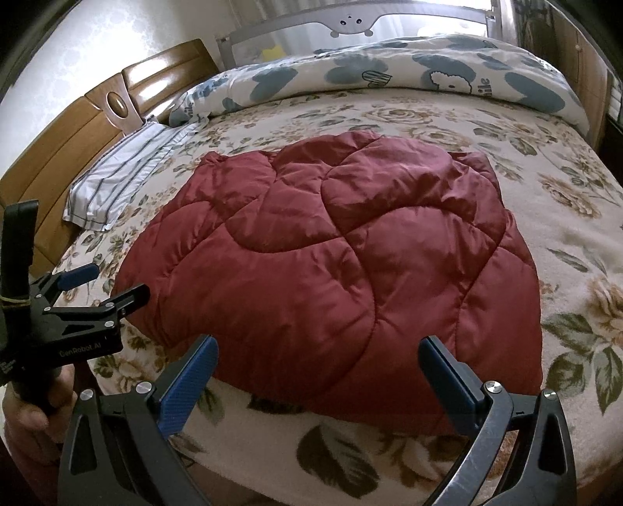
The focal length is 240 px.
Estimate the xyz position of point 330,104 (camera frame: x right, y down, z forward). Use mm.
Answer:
(45, -525, 651)

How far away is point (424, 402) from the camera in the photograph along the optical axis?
0.124 meters

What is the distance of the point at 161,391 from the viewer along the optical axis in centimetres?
6.3

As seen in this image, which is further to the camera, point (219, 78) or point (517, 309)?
point (219, 78)

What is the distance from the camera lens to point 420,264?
0.160 m

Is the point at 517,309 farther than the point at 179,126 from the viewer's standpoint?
No

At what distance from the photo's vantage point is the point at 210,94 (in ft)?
2.802

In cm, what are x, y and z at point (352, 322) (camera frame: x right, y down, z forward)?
(2.3, 3.6, 14.8)

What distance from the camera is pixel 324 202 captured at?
0.679 feet

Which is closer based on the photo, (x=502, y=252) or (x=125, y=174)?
(x=502, y=252)

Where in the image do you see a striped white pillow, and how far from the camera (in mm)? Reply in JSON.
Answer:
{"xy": [120, 179], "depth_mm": 693}

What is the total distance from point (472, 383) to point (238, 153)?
0.676 meters

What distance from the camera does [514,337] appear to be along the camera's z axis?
11.8 cm

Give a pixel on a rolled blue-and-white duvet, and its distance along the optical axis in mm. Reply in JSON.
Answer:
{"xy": [389, 74], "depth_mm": 606}

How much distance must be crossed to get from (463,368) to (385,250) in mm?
107

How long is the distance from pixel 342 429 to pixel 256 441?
0.083 m

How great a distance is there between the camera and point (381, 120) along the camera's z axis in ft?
1.666

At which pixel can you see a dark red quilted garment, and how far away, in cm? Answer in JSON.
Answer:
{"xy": [331, 265], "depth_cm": 17.2}

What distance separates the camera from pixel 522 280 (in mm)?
138

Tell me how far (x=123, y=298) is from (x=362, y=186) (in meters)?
0.225
